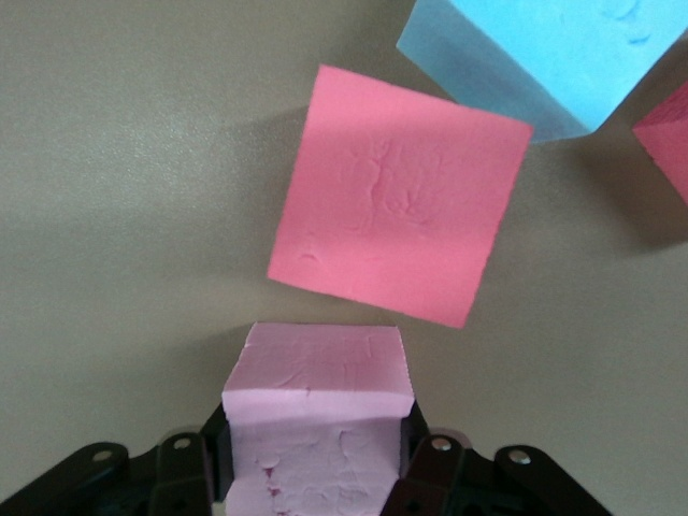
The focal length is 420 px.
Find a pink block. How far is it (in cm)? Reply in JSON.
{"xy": [404, 174], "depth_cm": 11.2}
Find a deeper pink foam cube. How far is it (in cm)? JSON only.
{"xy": [660, 131], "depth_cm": 15.5}
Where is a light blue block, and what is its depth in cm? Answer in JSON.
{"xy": [553, 65], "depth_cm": 10.8}
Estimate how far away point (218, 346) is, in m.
0.18
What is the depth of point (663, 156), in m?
0.16
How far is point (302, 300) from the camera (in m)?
0.18
